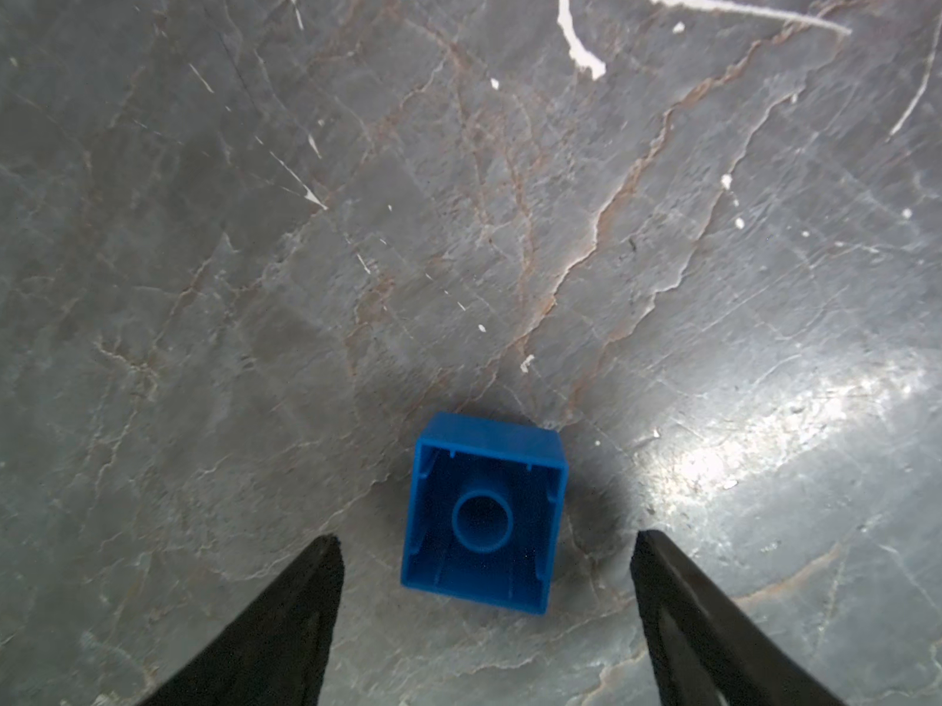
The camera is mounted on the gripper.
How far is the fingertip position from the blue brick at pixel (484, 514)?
1.3 centimeters.
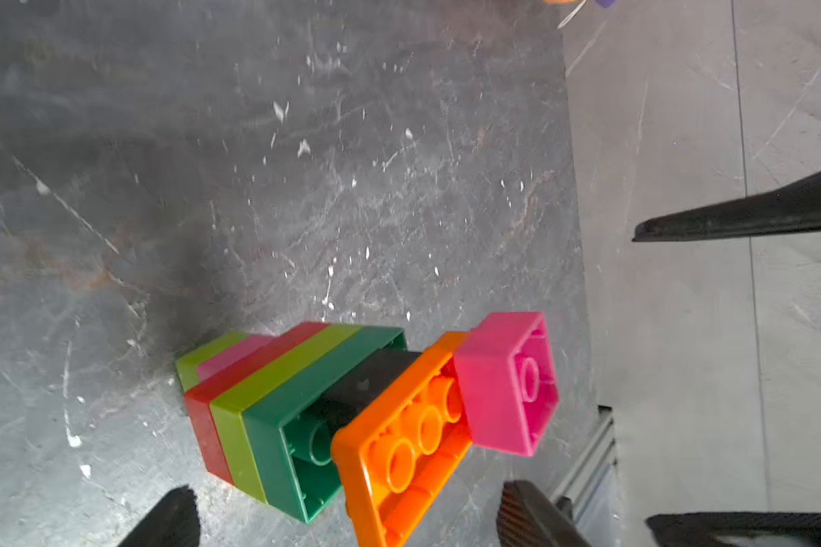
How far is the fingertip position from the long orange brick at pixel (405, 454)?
3.5 centimeters.
